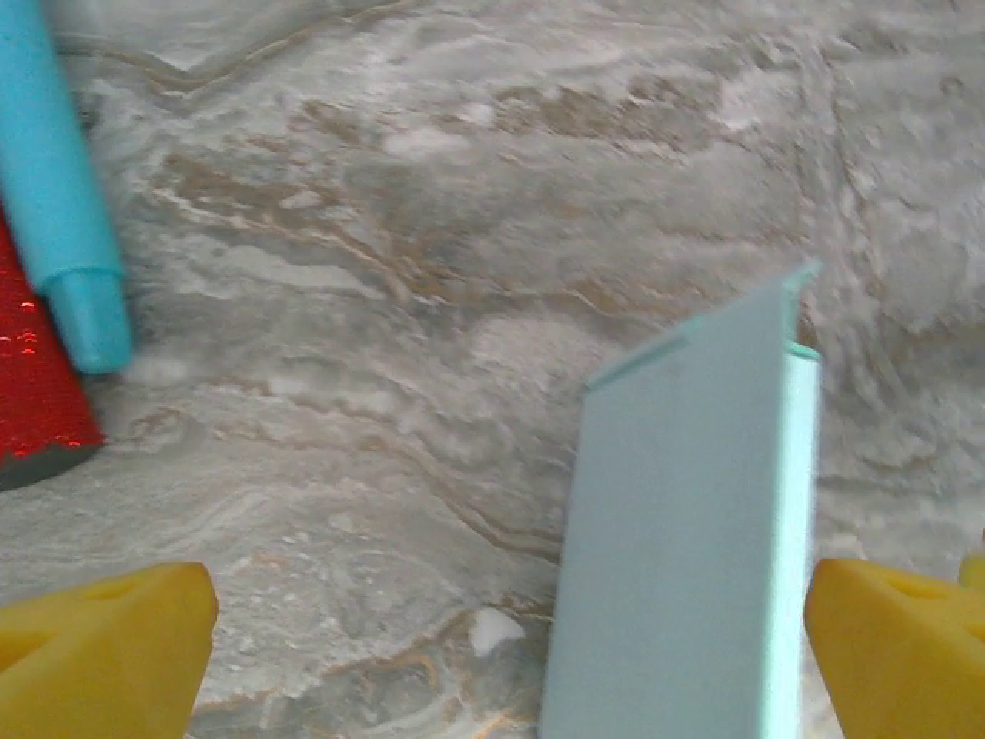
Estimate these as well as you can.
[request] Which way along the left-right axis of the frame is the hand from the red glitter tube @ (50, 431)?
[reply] right
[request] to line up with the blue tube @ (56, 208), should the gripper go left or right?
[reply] left
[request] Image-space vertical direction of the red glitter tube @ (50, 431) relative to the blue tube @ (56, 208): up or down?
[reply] down
